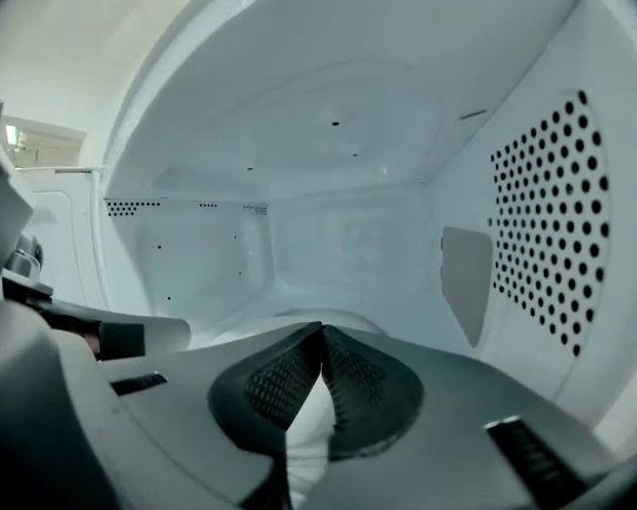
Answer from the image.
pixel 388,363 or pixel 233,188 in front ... Pixel 388,363.
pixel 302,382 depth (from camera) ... 0.091 m.
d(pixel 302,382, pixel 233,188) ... 0.227 m.
